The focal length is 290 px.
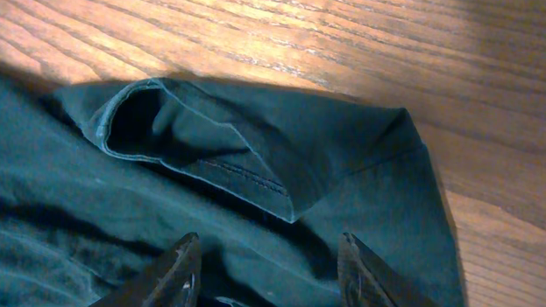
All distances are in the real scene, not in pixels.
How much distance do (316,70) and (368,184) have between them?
6.9 centimetres

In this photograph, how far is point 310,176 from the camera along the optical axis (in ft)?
0.494

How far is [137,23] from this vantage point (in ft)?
0.590

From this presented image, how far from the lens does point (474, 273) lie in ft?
0.488

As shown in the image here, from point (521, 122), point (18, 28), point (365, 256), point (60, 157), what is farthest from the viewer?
point (18, 28)

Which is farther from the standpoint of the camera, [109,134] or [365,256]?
[109,134]

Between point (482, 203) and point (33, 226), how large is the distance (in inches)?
10.29

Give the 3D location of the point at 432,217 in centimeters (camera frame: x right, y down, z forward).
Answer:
(8.3, 3.3, 14.8)

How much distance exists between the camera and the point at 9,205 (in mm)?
187

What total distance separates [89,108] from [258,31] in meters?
0.106

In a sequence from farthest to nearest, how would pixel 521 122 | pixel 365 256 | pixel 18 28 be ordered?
pixel 18 28 > pixel 521 122 > pixel 365 256

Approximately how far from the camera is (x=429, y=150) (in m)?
0.151

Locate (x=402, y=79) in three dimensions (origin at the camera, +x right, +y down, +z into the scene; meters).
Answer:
(0.069, -0.040, 0.152)

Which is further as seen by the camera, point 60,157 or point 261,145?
point 60,157

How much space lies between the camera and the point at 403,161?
0.149 m

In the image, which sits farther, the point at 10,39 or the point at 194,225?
the point at 10,39

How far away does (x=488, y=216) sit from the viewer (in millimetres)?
146

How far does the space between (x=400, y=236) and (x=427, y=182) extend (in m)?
0.032

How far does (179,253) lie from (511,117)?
166 mm

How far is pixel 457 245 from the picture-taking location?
15.0 cm

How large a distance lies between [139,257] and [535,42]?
239mm

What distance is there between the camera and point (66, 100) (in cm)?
17.0

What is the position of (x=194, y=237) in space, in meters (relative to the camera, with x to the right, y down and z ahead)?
(-0.024, 0.026, 0.088)
